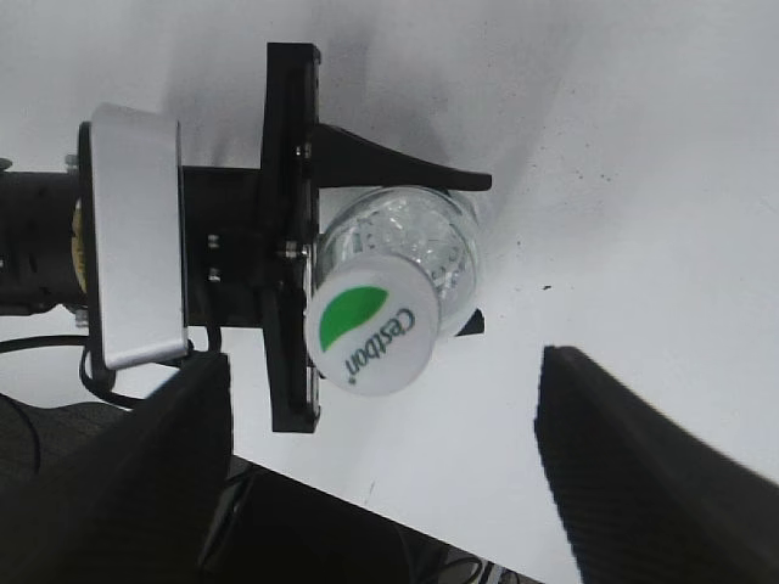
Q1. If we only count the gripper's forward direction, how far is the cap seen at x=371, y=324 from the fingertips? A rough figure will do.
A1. Approximately 0.02 m

